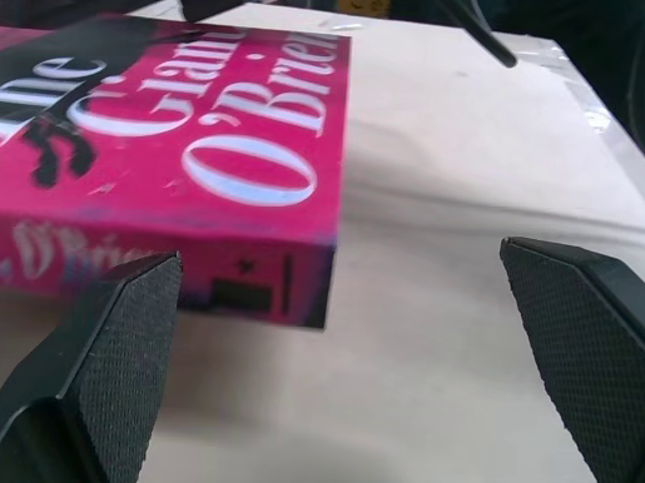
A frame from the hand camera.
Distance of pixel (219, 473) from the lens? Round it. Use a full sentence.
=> From the lens, pixel (219, 473) is about 12 centimetres away.
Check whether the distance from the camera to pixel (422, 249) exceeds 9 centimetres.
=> Yes
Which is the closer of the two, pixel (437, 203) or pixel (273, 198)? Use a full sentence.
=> Comparing pixel (437, 203) and pixel (273, 198), the smaller distance from the camera belongs to pixel (273, 198).
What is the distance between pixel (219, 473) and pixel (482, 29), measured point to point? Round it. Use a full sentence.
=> The real-world distance between pixel (219, 473) and pixel (482, 29) is approximately 21 centimetres.
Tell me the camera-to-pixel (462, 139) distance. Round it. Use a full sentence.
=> The camera is separated from pixel (462, 139) by 30 centimetres.
